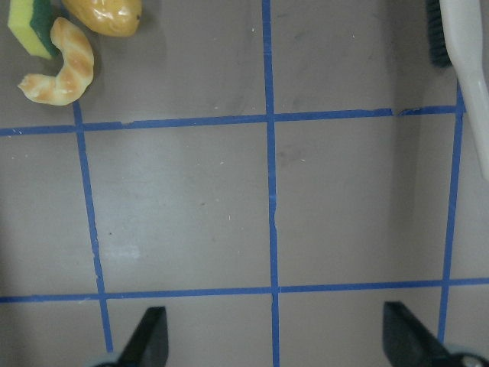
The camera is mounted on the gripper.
Would a move to the left bring the gripper in line with the brush handle at 461,14? no
I'd like to know the vertical offset, gripper frame, from my fingers' line to the brush handle at 461,14. Roughly is fine. 21 centimeters up
Along the tool's pointing axis, how far past the tip is the brush handle at 461,14? Roughly is fine. about 24 centimeters
